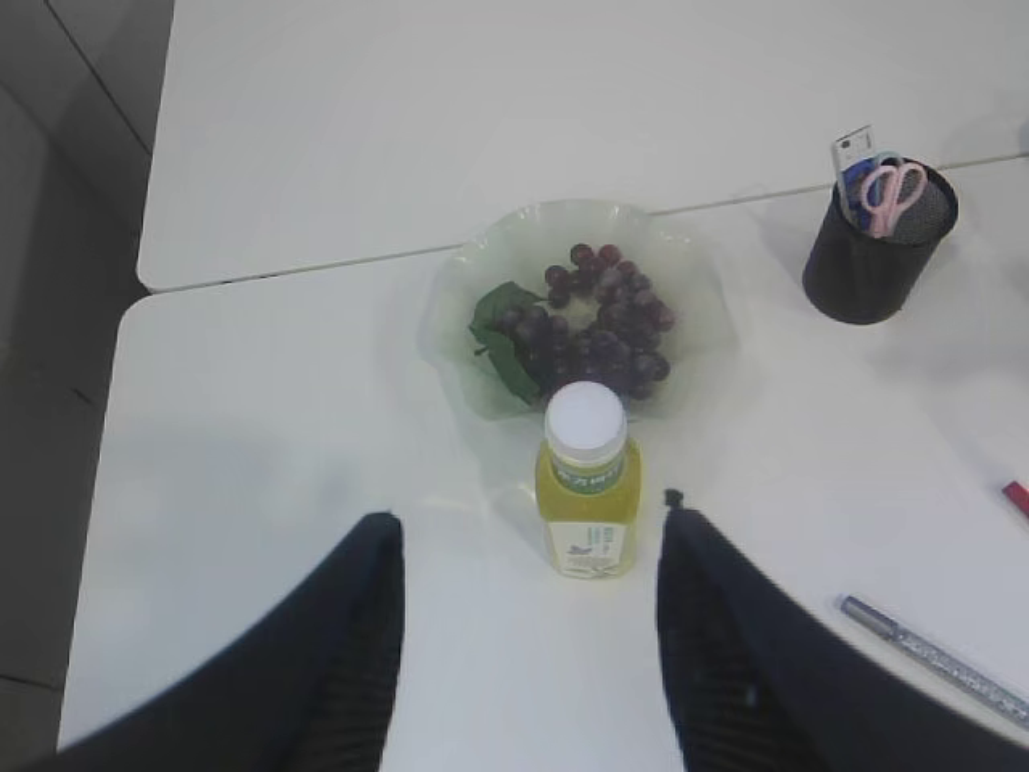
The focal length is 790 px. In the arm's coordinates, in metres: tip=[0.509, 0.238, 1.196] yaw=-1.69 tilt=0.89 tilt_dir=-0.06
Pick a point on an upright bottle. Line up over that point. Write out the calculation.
Upright bottle: pixel (587, 500)
Going straight down, the gripper lands at: (572, 762)
Error right in the image ≈ 0.013 m
Error up in the image ≈ 0.118 m
Image right, in the arm's axes = (cos(yaw), sin(yaw)) = (cos(-1.69), sin(-1.69)) = (-0.119, -0.993)
Image up, in the arm's axes = (-sin(yaw), cos(yaw)) = (0.993, -0.119)
Move = error right * image right + error up * image up = 0.013 * (-0.119, -0.993) + 0.118 * (0.993, -0.119) = (0.116, -0.027) m
Goal = tip + move = (0.509, 0.238) + (0.116, -0.027) = (0.625, 0.211) m
Length of the move = sqrt(0.116^2 + (-0.027)^2) = 0.119 m
Already lined up (within 0.02 m)? 0.119 >= 0.02, so no
